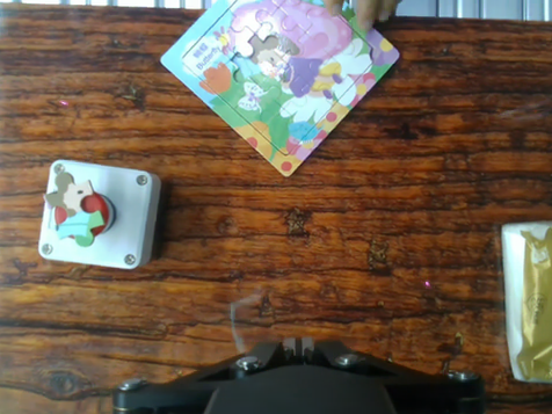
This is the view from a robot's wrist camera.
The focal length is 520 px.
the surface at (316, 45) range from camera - 45.1cm
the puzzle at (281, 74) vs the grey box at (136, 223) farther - The puzzle
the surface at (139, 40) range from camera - 45.6cm
